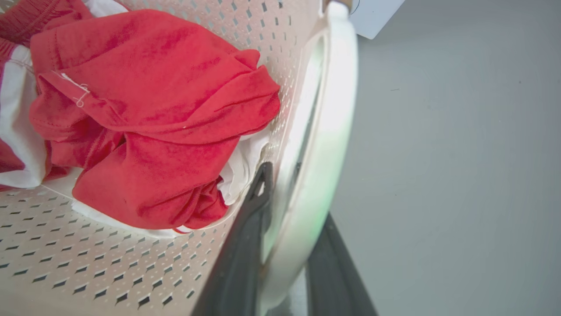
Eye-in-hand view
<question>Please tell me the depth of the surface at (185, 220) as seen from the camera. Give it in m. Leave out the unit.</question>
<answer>0.177</answer>
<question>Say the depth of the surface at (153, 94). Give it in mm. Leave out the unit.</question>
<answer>166</answer>
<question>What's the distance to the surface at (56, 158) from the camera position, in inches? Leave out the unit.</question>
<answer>6.9</answer>
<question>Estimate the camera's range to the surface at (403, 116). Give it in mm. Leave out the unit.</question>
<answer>423</answer>
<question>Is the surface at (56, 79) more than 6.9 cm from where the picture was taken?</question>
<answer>Yep.</answer>
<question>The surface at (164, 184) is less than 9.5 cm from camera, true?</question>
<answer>Nope.</answer>
